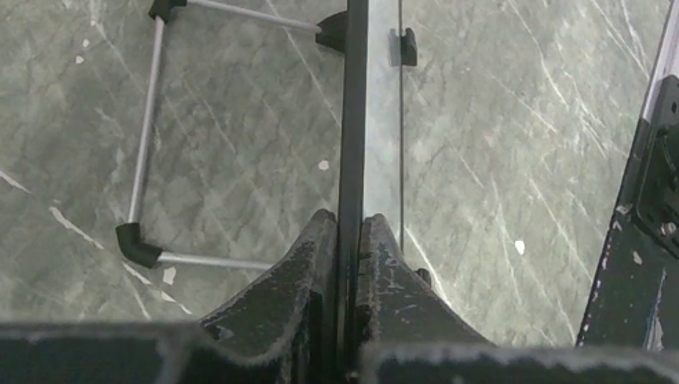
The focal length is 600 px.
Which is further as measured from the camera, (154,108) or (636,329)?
(636,329)

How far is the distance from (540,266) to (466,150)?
3.93 inches

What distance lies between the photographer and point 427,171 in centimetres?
40.2

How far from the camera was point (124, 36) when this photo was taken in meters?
0.33

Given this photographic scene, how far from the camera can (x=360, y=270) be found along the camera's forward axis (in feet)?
0.35

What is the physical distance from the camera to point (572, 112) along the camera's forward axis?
49.9 centimetres

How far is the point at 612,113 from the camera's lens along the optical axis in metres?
0.53

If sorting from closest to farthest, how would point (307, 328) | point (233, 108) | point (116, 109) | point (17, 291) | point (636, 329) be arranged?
point (307, 328)
point (17, 291)
point (116, 109)
point (233, 108)
point (636, 329)

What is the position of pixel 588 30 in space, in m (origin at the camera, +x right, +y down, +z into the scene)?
(0.241, -0.155, 0.550)

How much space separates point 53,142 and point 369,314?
25.7 cm

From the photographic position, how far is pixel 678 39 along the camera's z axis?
2.060ft

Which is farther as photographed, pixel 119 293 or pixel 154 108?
pixel 154 108

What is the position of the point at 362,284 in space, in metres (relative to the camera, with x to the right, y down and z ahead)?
(0.004, 0.015, 0.098)

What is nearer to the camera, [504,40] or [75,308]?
[75,308]

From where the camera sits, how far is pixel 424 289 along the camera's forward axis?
9.6 centimetres

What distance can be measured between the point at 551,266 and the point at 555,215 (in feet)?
0.14

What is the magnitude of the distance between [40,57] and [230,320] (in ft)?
0.89

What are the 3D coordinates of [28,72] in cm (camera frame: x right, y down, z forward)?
(-15.3, -6.0, 30.0)

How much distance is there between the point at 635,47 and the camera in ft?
1.92

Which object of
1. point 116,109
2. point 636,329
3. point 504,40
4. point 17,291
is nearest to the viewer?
point 17,291

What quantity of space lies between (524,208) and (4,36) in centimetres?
34.4

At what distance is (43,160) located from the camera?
0.29 metres

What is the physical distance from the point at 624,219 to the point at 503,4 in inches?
8.27
